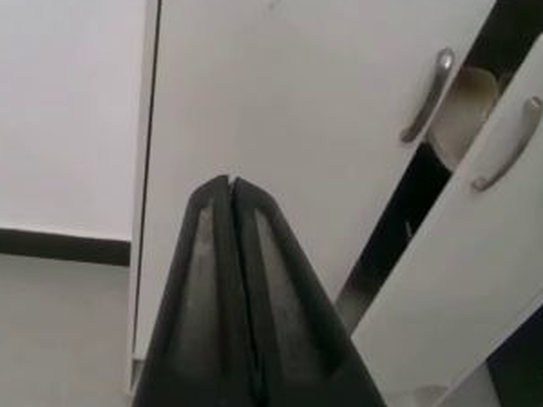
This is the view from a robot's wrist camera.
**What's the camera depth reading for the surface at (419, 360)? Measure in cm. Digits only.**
74.4

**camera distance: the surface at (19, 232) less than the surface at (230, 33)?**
no

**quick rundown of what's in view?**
A white cabinet with two metal handles and one door ajar, a pale item inside it, a white wall with a dark baseboard, a light floor, and the black gripper fingers.

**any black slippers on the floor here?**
No, there are no black slippers in view.

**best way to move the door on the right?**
Hold its curved handle, swing it gently

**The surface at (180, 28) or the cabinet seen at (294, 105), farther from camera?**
cabinet seen at (294, 105)

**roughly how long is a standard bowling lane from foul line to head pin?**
60 feet, about 18 m

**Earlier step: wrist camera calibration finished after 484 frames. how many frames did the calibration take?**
It took 484 frames.

